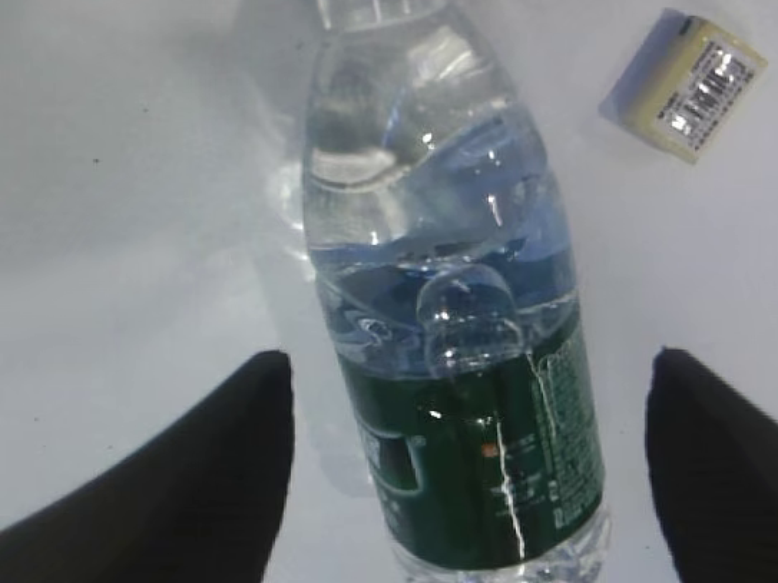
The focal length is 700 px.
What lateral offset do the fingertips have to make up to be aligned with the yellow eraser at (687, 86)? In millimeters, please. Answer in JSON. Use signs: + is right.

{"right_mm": 54}

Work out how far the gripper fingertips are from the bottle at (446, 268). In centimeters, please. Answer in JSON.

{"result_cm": 2.9}

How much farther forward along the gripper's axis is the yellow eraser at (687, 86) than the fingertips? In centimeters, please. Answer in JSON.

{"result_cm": 7.6}

